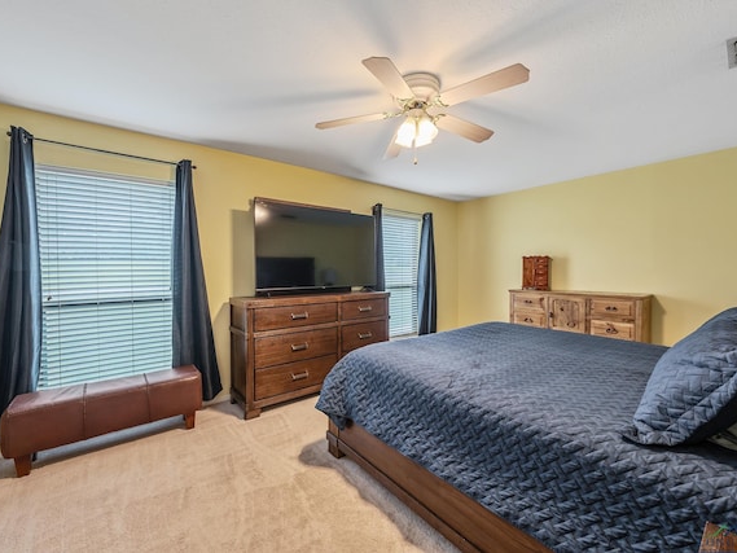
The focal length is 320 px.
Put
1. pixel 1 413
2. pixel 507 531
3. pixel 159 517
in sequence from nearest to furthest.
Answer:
pixel 507 531
pixel 159 517
pixel 1 413

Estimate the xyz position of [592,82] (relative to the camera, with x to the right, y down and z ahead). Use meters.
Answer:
(1.34, -1.16, 1.96)

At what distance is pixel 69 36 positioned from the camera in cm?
150

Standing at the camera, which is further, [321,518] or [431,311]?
[431,311]

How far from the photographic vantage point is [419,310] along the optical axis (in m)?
4.71

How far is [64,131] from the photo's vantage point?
2278 mm

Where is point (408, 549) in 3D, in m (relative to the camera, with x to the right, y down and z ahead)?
(0.18, 1.24, 1.45)

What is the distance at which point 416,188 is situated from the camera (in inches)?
175

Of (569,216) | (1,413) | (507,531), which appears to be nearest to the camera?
(507,531)

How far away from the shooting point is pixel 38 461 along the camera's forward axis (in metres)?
2.02

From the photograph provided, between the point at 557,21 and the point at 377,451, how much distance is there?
2330 mm

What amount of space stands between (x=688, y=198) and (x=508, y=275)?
1.99 meters

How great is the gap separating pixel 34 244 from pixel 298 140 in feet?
6.78

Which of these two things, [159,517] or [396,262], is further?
[396,262]

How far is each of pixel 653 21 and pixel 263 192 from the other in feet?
9.73

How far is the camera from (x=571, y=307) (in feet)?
12.0

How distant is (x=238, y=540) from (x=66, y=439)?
144 cm

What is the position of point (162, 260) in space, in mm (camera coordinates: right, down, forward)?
(-1805, -135, 2708)

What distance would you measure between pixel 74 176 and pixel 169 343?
1.50 meters

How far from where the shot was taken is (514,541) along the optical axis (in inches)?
48.0

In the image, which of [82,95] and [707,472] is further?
[82,95]

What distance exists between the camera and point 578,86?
6.54ft

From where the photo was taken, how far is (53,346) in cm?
227
